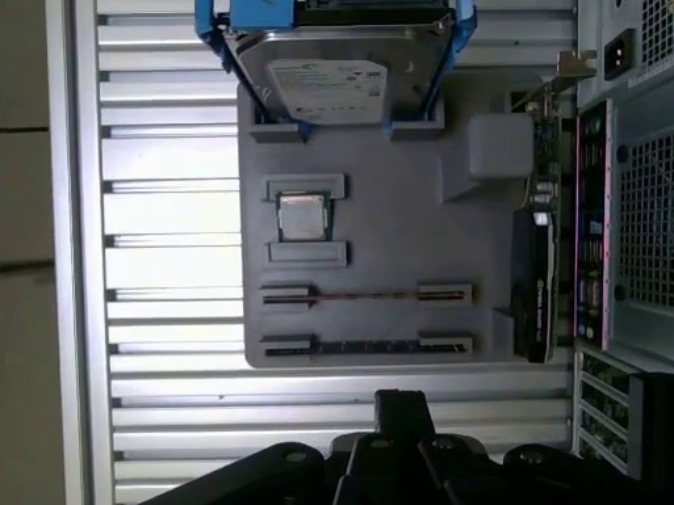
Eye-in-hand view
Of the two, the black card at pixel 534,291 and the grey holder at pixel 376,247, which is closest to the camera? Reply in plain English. Of the black card at pixel 534,291 and the grey holder at pixel 376,247, nearest the camera position is the black card.
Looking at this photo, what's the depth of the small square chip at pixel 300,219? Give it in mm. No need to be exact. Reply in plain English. The small square chip at pixel 300,219 is at a depth of 361 mm.
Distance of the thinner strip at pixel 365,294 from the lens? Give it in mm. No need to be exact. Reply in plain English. The distance from the camera to the thinner strip at pixel 365,294 is 365 mm.
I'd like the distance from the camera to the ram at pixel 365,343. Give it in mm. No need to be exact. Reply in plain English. The distance between the camera and the ram at pixel 365,343 comes out to 366 mm.
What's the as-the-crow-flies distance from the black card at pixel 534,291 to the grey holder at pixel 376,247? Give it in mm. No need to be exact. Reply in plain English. A string stretched from the black card at pixel 534,291 to the grey holder at pixel 376,247 would measure 115 mm.
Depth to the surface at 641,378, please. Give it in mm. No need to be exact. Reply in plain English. In this image, the depth of the surface at 641,378 is roughly 241 mm.
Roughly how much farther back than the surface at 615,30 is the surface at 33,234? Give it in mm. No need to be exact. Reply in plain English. The surface at 33,234 is farther from the camera than the surface at 615,30 by 827 mm.
